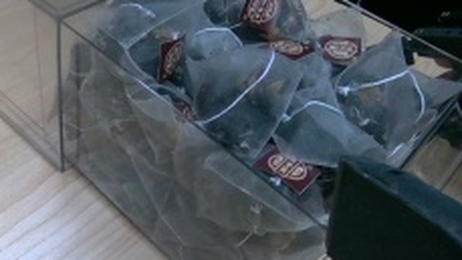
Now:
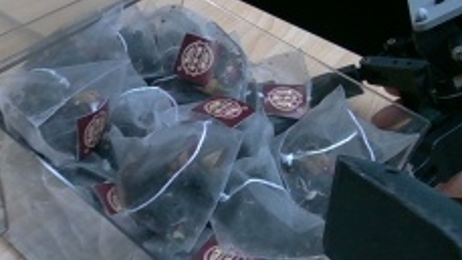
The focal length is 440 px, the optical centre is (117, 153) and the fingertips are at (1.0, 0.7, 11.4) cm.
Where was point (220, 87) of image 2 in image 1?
[282, 35]
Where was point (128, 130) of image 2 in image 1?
[201, 60]
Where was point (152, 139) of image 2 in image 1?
[224, 64]
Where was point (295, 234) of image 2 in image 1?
[349, 149]
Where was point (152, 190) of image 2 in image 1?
[223, 105]
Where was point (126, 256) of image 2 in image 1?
[199, 160]
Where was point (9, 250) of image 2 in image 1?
[79, 179]
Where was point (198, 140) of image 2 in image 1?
[265, 67]
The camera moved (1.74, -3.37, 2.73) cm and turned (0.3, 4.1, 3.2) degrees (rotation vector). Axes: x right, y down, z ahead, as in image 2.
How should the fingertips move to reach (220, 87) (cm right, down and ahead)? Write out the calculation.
Same point in image 1: (282, 35)
Lens distortion: small
With the camera's turn undone = (282, 35) rotated by (-0.3, -4.1, -3.2) degrees = (240, 32)
Shift in y = 32 - 87 = -55 px
Pixels from centre = 32 - 153 = -121 px
Depth = (focal length * move down - pixels from centre * move ahead) / shift = (440 * (-3.37) - (-121) * 2.73) / (-55) = (-1482.8 - (-330.33)) / (-55) = -1152.47 / (-55) = 21.0 cm
Right of the camera = (x - centre x) * depth / focal length = (220 - 117) * 21.0 / 440 = 4.9 cm
Down from the camera = (y - centre y) * depth / focal length = (87 - 153) * 21.0 / 440 = -3.1 cm
Offset = (right, down, depth) - fingertips = (4.9, -3.1, 21.0) - (1.0, 0.7, 11.4) = (3.9, -3.8, 9.6) cm
Between the fingers? no
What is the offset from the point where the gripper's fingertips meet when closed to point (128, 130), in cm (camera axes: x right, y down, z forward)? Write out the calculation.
Same point in image 1: (201, 60)
Lens distortion: small
With the camera's turn undone = (201, 60) rotated by (-0.3, -4.1, -3.2) degrees = (164, 60)
Shift in y = 60 - 130 = -70 px
Pixels from centre = 60 - 153 = -93 px
Depth = (focal length * move down - pixels from centre * move ahead) / shift = (440 * (-3.37) - (-93) * 2.73) / (-70) = (-1482.8 - (-253.89)) / (-70) = -1228.91 / (-70) = 17.6 cm
Right of the camera = (x - centre x) * depth / focal length = (128 - 117) * 17.6 / 440 = 0.4 cm
Down from the camera = (y - centre y) * depth / focal length = (130 - 153) * 17.6 / 440 = -0.9 cm
Offset = (right, down, depth) - fingertips = (0.4, -0.9, 17.6) - (1.0, 0.7, 11.4) = (-0.6, -1.6, 6.2) cm
Between the fingers? no
